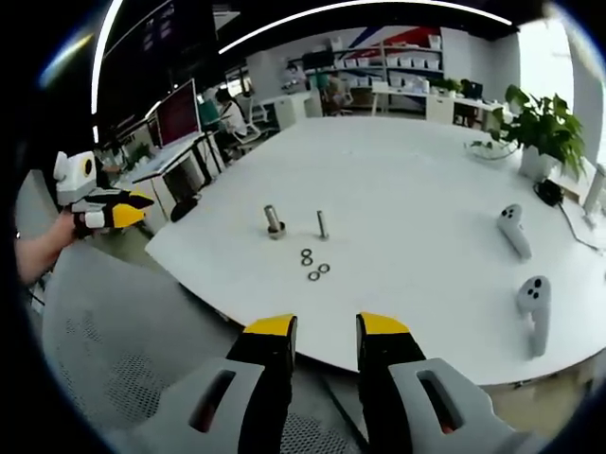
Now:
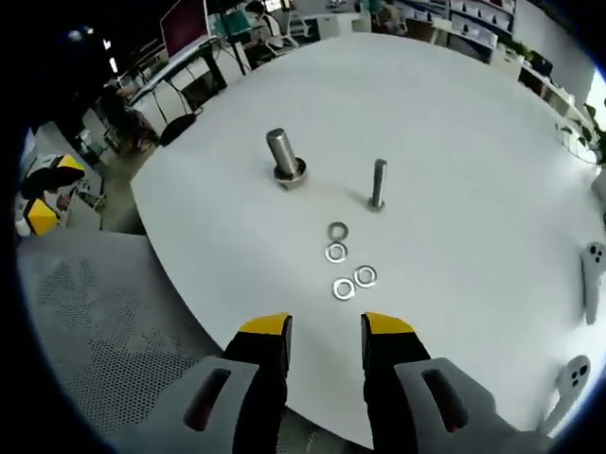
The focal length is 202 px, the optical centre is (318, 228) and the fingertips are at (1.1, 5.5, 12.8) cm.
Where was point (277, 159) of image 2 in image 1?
[270, 222]
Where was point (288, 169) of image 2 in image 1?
[276, 227]
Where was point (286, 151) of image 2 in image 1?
[274, 217]
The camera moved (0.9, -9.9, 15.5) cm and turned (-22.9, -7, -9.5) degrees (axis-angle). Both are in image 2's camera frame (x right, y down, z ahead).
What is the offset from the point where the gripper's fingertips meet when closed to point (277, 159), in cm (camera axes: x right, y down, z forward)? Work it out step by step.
Match in image 1: (270, 222)
Lens distortion: too large to triangulate
Depth ≈ 18.4 cm
Right of the camera ≈ -3.9 cm
Down from the camera ≈ -6.7 cm
From the fingertips = (right, down, depth) - fingertips = (-3.9, -6.7, 18.4) - (1.1, 5.5, 12.8) = (-5.0, -12.2, 5.6) cm
Would closing now pinch that exact spot? no
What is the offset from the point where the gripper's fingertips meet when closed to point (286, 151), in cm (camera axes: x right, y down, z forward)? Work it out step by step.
Match in image 1: (274, 217)
Lens distortion: too large to triangulate
Depth ≈ 17.7 cm
Right of the camera ≈ -3.0 cm
Down from the camera ≈ -7.2 cm
From the fingertips = (right, down, depth) - fingertips = (-3.0, -7.2, 17.7) - (1.1, 5.5, 12.8) = (-4.1, -12.7, 4.9) cm
Would closing now pinch that exact spot? no
